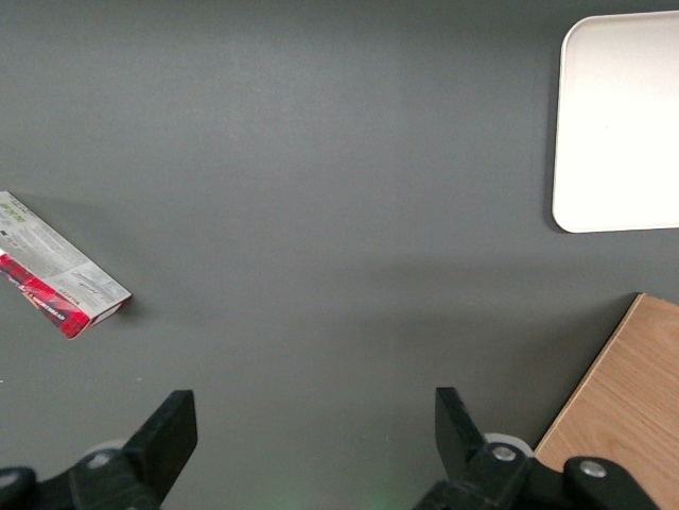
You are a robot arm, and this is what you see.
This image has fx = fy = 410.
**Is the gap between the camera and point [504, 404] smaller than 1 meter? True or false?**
True

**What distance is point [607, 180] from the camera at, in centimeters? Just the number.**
54.0

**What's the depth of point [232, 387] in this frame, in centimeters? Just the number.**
62.3

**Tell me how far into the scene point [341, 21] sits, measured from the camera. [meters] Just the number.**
0.503

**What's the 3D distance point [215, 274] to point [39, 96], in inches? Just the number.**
12.5

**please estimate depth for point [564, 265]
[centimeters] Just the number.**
57.2

